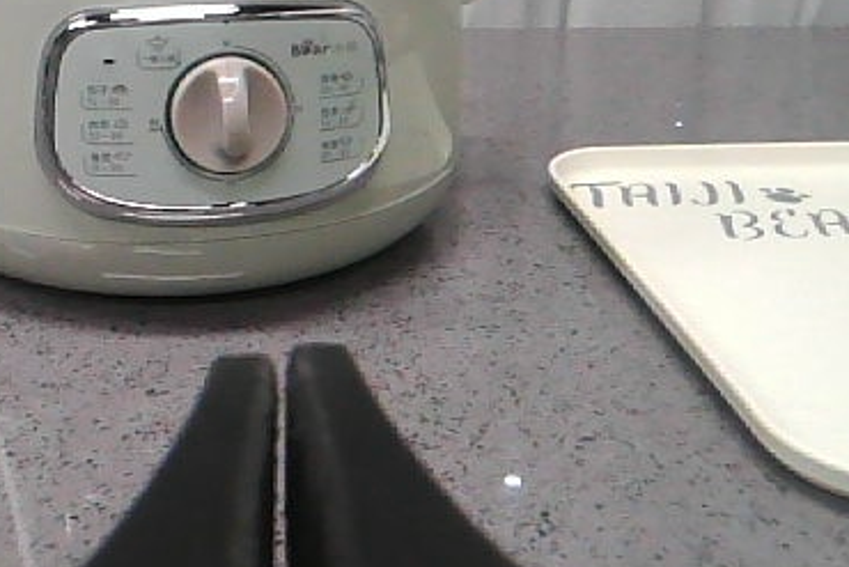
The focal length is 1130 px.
Question: Camera-to-pot at (x=164, y=83) range? I need it in centimeters.
Answer: The camera is 37 cm from the pot at (x=164, y=83).

Question: Distance the end effector must still advance to draw level with the cream-white tray at (x=845, y=281)? I need it in centimeters.
Answer: 28 cm.

Question: Is the pot at (x=164, y=83) positioned to the left or right of the gripper in this frame?
Answer: Looks like left.

Question: lateral offset of the cream-white tray at (x=845, y=281) from the gripper fingers? I need it in centimeters.
Answer: Looks like 23 cm right.

